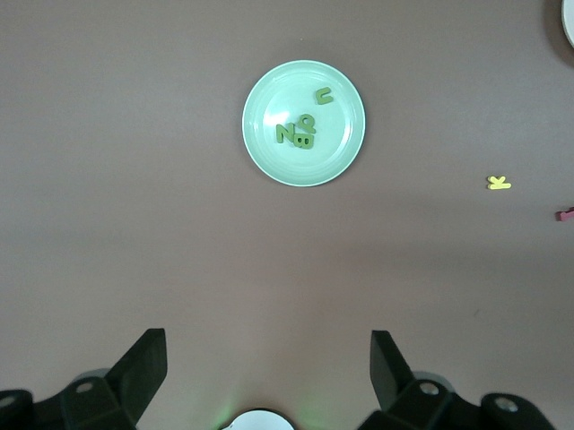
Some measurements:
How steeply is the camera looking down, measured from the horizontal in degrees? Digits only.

79

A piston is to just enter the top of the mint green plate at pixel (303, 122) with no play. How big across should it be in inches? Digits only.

7

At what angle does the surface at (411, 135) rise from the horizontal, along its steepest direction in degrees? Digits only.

0

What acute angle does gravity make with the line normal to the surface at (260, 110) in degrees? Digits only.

18

